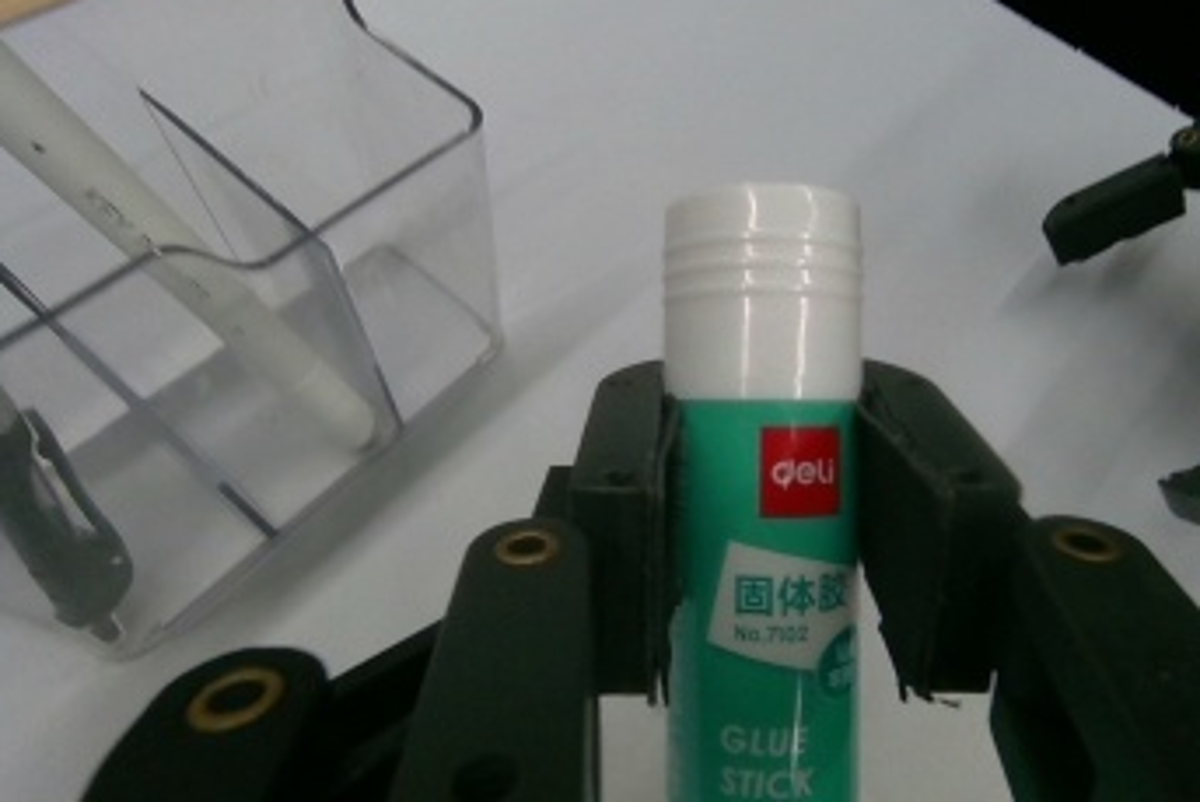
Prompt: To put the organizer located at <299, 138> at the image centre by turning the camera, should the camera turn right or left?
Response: left

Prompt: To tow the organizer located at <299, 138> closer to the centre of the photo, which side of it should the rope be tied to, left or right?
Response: right

